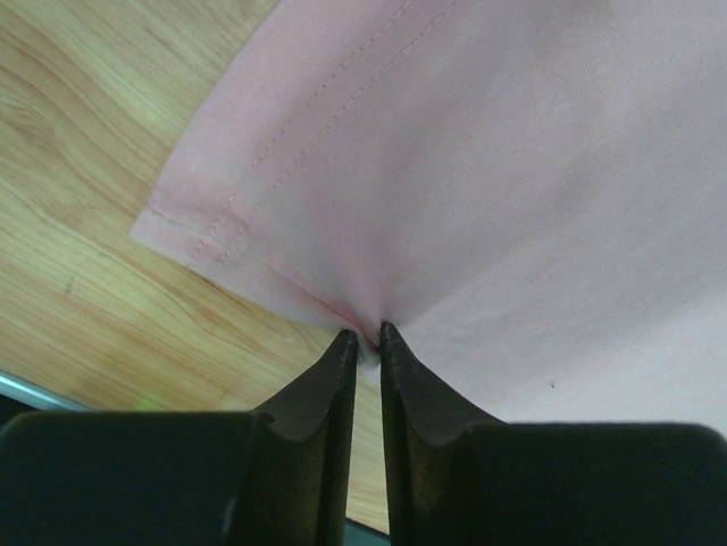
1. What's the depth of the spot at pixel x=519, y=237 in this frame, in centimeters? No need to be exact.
13 cm
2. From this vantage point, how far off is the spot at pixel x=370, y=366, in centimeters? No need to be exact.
16 cm
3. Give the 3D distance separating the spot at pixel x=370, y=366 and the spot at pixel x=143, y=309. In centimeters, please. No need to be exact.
8 cm
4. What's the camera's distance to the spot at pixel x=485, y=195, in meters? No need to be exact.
0.12 m
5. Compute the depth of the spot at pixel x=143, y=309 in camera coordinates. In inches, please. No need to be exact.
6 in
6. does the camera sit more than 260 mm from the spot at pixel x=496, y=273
no
